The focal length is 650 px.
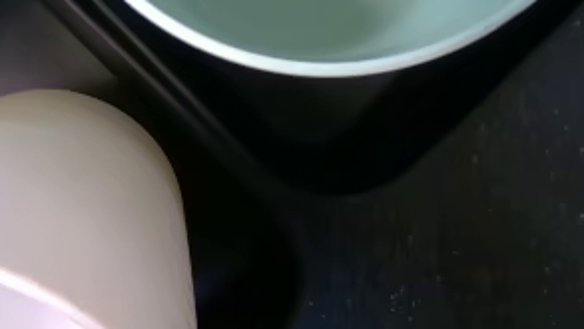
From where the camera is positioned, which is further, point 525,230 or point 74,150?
point 525,230

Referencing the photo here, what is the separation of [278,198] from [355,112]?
0.029 meters

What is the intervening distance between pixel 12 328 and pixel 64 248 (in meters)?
0.062

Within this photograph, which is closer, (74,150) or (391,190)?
(74,150)

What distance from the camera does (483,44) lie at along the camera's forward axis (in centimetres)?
17.1

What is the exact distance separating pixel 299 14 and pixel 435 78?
1.49 inches

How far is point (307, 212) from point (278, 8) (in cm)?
5.2

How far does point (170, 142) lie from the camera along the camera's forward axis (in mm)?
165

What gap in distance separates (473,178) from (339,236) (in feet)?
0.121

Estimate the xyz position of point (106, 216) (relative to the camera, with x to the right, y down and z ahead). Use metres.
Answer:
(-0.026, 0.007, 0.089)

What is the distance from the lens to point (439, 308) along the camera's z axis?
0.581 feet

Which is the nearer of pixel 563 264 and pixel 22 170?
pixel 22 170

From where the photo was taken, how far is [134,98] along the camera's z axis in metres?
0.163

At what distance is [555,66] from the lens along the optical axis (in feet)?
0.570

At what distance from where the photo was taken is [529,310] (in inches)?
7.09

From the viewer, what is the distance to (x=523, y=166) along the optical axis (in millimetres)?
176

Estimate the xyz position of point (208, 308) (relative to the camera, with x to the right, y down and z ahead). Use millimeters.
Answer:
(-22, 38, 170)

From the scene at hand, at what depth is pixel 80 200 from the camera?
0.288 feet

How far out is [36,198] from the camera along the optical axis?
0.080m

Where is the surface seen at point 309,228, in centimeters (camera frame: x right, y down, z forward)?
(0.4, 1.7, 17.1)

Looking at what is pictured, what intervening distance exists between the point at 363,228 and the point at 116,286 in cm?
10.5
